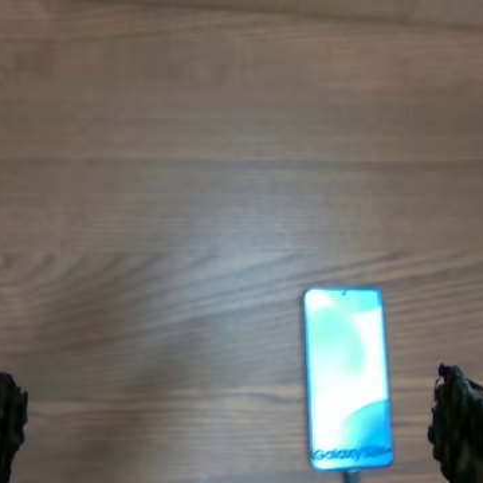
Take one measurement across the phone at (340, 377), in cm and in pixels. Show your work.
Real size ≈ 7.5 cm
Opposite edges: (307, 380), (387, 375)
Size in pixels = sqrt((387 - 307)^2 + (380 - 375)^2) = 80 px
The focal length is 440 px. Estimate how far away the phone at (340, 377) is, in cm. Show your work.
Distance from the camera = focal length * real size / size in pixels = 440 * 7.5 / 80 = 41.2 cm
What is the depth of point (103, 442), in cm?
36.3
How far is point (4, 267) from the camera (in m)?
0.38
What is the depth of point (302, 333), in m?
0.40
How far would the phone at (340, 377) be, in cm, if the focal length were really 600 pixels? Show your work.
Distance from the camera = focal length * real size / size in pixels = 600 * 7.5 / 80 = 56.2 cm
